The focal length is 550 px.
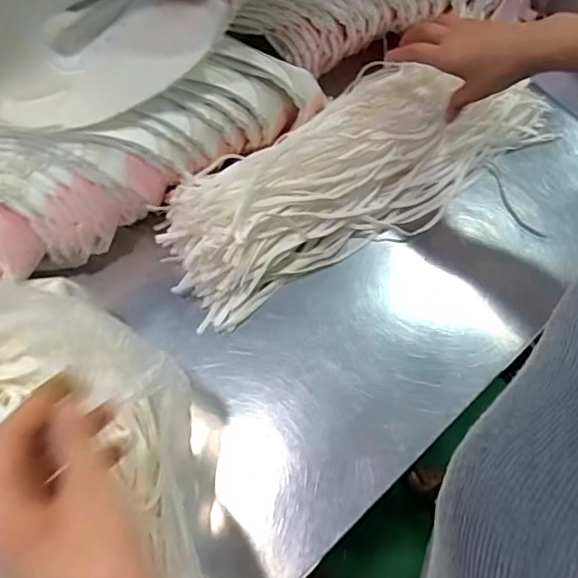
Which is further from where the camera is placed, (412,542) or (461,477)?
(412,542)

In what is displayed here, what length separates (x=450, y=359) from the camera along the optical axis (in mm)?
560

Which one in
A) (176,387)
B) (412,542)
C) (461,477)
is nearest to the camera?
(461,477)

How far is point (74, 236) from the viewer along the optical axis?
54.2 centimetres

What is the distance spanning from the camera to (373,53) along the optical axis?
0.72 m

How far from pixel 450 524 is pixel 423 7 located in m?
0.60

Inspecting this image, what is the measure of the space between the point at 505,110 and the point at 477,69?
18.5cm

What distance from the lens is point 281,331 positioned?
0.58 meters

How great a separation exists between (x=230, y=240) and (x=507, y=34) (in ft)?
1.02

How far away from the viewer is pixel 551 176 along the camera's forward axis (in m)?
0.64

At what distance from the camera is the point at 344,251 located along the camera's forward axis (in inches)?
23.65

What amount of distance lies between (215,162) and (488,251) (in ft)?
1.06

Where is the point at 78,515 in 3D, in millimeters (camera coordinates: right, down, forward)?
(-93, 100, 264)

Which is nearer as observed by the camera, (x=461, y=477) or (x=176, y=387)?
(x=461, y=477)

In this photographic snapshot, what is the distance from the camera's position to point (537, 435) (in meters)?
0.22

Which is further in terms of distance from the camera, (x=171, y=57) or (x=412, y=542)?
(x=412, y=542)

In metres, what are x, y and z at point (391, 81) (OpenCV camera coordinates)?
(0.118, -0.240, 0.605)

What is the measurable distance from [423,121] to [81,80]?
0.35 meters

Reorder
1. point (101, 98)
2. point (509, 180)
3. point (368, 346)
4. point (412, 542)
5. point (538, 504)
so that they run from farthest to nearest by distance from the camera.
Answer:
point (412, 542), point (509, 180), point (368, 346), point (101, 98), point (538, 504)

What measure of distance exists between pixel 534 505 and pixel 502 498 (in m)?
0.01

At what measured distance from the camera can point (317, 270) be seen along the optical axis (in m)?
0.59

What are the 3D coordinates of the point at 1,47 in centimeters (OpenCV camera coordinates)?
(-23.4, -19.8, 45.4)

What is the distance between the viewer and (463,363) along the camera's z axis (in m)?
0.56
